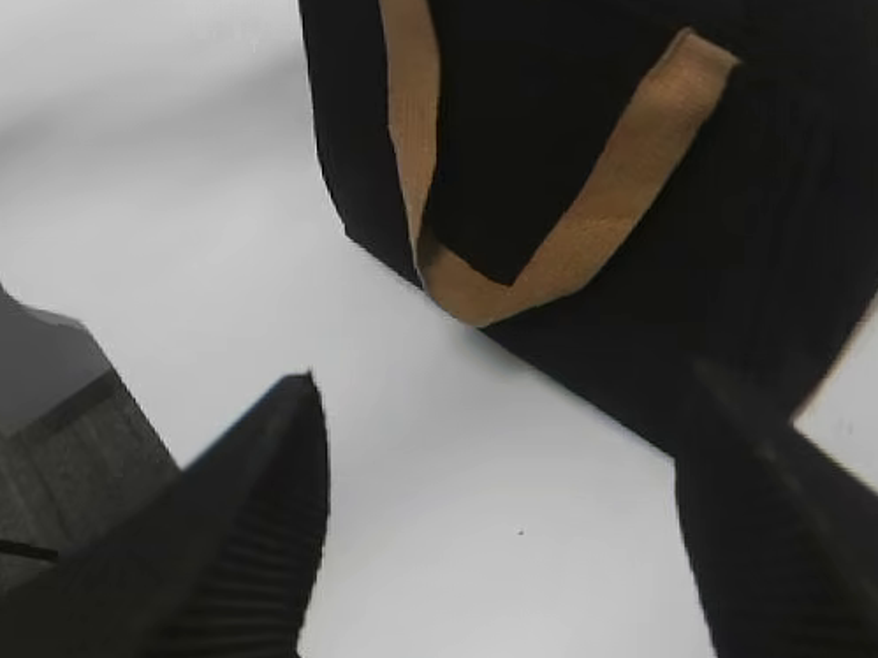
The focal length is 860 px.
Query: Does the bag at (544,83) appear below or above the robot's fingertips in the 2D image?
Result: Above.
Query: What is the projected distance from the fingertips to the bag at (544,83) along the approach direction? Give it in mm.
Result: 227 millimetres.
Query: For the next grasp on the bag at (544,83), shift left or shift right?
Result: Right.
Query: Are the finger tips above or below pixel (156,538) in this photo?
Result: Above.
